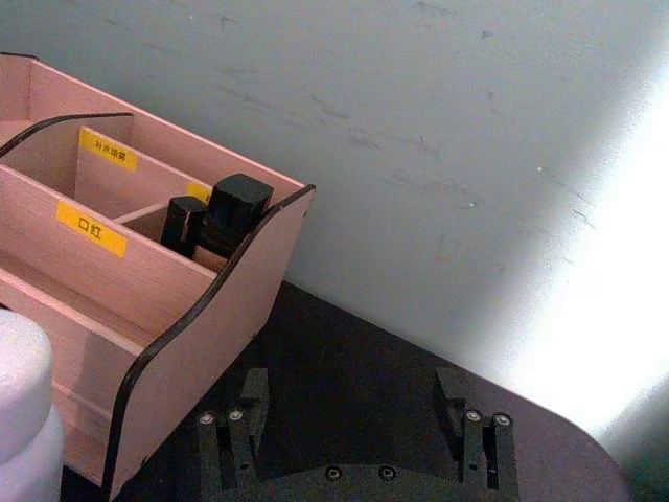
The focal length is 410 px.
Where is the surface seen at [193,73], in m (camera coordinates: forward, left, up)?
(0.408, 0.138, 0.177)

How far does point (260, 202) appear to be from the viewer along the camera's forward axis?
0.782 ft

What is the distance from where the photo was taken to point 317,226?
429 mm

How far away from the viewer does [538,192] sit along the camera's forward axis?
0.359 m

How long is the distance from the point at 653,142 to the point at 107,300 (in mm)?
418

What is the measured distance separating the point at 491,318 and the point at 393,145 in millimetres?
197

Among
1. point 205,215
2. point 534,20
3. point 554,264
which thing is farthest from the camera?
point 554,264

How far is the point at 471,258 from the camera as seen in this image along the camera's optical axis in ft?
1.299

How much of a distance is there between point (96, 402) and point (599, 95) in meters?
0.401

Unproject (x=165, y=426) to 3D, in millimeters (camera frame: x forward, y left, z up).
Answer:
(239, 97, -102)

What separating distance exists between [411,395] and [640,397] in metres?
0.236

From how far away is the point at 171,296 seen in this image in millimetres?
239

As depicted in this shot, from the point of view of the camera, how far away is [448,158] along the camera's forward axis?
37.0cm

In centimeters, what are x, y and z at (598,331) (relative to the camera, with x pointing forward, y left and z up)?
(38.7, -25.3, -7.6)

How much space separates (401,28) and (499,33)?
0.078 meters

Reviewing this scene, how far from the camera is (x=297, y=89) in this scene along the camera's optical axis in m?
0.386

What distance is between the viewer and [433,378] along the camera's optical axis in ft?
1.279

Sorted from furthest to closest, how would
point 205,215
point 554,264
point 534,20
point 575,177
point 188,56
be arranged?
point 188,56 > point 554,264 > point 575,177 > point 534,20 > point 205,215

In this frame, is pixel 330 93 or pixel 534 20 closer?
pixel 534 20

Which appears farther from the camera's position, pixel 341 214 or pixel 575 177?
pixel 341 214

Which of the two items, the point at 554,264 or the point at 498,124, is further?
the point at 554,264

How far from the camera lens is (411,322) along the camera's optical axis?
0.437m

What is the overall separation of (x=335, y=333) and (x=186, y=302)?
188mm
